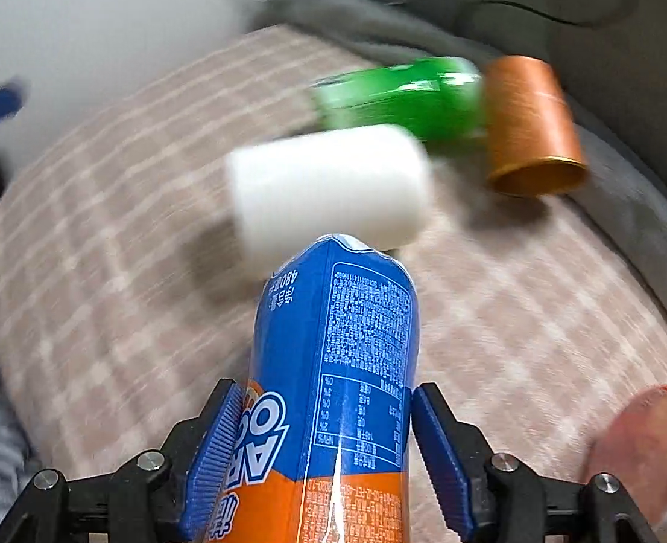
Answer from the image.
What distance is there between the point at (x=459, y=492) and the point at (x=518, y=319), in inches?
6.3

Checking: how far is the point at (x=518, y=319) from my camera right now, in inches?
8.0

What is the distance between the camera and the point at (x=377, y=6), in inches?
12.7

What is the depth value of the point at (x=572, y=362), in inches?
7.4

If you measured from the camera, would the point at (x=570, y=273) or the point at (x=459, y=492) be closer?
point at (x=459, y=492)

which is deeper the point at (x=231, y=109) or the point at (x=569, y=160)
point at (x=231, y=109)

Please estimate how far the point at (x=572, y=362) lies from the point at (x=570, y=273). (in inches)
2.5

